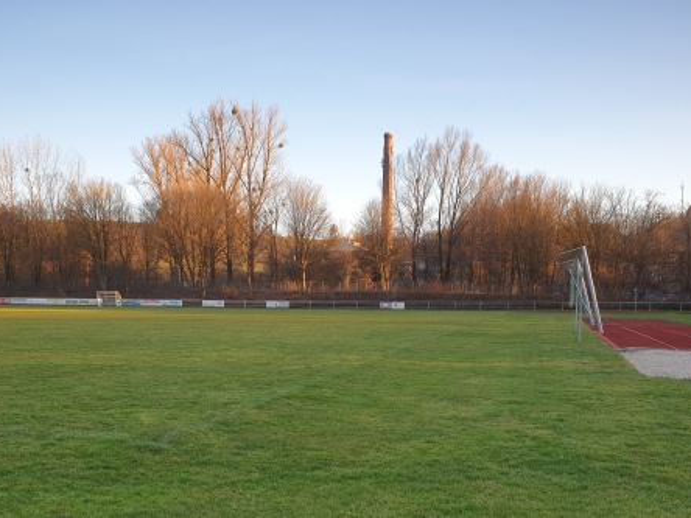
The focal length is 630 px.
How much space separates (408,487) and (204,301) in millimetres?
49846

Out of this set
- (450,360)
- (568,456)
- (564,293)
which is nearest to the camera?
(568,456)

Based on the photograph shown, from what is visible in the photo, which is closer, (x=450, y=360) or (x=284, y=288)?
(x=450, y=360)

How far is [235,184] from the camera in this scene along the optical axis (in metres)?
61.8

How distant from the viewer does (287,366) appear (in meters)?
13.8

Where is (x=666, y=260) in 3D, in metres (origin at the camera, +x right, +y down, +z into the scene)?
(28.51, 0.14, 57.72)

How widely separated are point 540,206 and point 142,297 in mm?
37890

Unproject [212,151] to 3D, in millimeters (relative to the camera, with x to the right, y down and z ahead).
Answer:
(-13354, -10763, 62280)

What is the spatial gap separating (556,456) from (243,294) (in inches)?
2084

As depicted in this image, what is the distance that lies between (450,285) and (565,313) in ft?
46.8

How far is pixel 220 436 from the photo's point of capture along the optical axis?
751cm

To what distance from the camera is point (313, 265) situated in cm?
6454

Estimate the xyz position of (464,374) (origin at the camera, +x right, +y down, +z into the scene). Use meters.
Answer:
(2.44, 2.37, 13.08)

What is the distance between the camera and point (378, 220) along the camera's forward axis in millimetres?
63438

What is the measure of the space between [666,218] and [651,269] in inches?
197

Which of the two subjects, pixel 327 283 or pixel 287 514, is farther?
pixel 327 283

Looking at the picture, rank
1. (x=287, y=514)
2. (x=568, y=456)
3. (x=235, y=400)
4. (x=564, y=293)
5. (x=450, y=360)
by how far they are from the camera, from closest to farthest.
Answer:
(x=287, y=514) < (x=568, y=456) < (x=235, y=400) < (x=450, y=360) < (x=564, y=293)

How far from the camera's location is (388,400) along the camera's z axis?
9996 millimetres

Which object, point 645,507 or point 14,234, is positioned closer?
point 645,507

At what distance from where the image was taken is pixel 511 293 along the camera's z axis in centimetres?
5791

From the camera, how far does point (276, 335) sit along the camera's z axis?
22235mm

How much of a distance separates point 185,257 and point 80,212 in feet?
38.3

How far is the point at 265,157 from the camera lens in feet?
207
